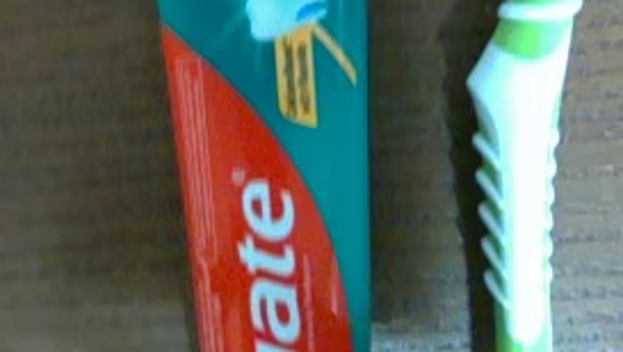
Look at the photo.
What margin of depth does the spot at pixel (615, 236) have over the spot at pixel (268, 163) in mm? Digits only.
25
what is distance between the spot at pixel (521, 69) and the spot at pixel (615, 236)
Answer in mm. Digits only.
33
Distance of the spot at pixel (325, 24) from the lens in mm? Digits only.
90
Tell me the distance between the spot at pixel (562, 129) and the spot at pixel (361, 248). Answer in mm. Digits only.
37
